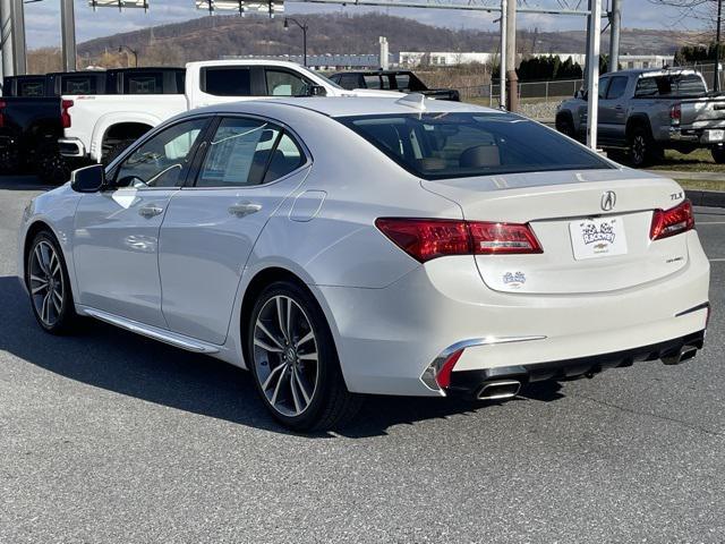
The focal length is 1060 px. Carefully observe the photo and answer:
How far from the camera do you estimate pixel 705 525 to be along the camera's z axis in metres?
3.87

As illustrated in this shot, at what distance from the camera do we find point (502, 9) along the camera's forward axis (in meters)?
28.0

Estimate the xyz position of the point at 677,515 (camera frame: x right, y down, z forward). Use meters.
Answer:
(1.19, 0.91, 3.97)

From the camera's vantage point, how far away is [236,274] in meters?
5.20

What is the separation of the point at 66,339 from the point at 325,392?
9.66 feet

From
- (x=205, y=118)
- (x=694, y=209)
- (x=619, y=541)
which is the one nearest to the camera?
(x=619, y=541)

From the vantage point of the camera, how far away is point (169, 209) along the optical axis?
5754 mm

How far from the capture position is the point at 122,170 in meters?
6.52

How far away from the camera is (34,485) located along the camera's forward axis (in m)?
4.36

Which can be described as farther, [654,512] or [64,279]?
[64,279]

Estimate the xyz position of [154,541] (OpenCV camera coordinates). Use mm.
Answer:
(-747, 966, 3795)

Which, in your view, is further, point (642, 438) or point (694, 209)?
point (694, 209)

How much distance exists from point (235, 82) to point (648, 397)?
13319 millimetres

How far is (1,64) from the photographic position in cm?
3572

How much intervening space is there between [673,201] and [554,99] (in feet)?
182

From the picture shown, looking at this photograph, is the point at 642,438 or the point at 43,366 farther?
the point at 43,366

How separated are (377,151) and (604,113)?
18.4 m

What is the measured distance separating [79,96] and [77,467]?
14576mm

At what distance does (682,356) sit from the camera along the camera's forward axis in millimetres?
5035

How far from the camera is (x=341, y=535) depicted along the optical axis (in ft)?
12.5

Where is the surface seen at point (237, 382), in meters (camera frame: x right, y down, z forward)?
(-0.71, 0.63, 6.00)

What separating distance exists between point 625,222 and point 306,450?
5.77 ft

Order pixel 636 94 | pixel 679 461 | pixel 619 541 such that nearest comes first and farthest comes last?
pixel 619 541 → pixel 679 461 → pixel 636 94
